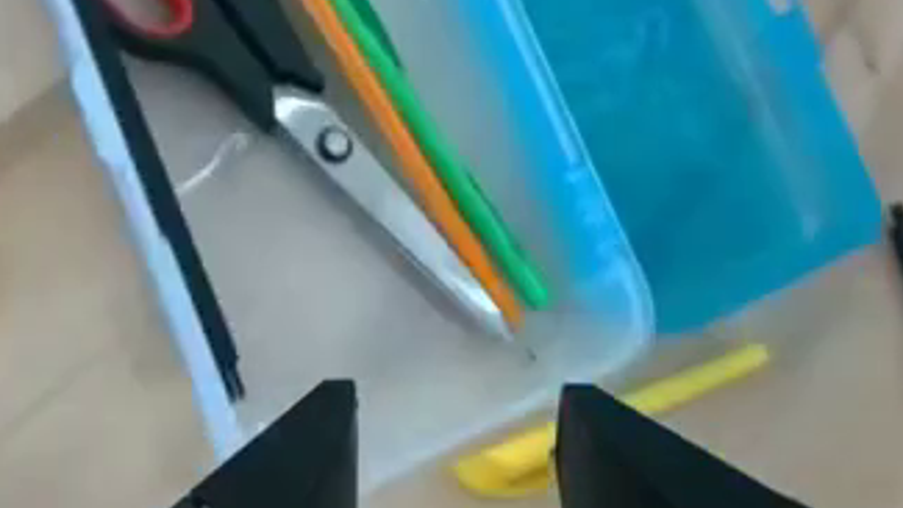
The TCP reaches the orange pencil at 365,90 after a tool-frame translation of 1.4 cm left, 1.2 cm up and 17.9 cm forward.
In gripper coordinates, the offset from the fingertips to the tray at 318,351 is 2.8 cm left, 5.6 cm down and 13.9 cm forward.
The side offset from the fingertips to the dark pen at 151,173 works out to 7.0 cm left.
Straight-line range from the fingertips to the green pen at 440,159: 17.7 cm.
